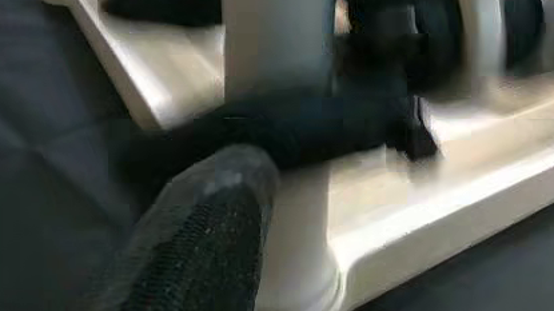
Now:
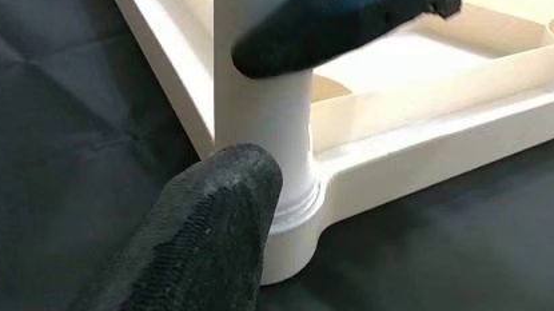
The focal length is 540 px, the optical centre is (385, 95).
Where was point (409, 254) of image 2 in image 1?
out of view
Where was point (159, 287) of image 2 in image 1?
on the gripper
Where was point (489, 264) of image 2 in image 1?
out of view
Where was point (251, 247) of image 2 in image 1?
on the gripper
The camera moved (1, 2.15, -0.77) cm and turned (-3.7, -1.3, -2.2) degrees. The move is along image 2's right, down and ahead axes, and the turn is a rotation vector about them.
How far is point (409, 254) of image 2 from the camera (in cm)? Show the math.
In image 1: out of view, so can't triangulate
Estimated depth ≈ 25.7 cm
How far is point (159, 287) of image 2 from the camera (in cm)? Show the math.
In image 1: it moves with the camera, so can't triangulate
Estimated depth ≈ 6.0 cm
